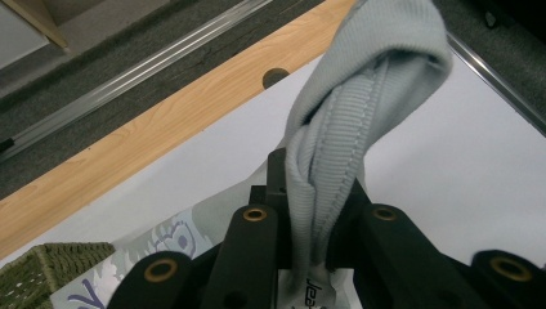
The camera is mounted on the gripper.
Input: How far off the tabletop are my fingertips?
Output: approximately 282mm
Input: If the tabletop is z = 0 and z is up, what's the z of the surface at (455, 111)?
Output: approximately 0mm
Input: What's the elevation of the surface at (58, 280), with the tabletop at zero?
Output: approximately 108mm
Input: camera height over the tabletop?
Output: approximately 393mm
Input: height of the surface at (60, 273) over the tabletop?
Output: approximately 103mm
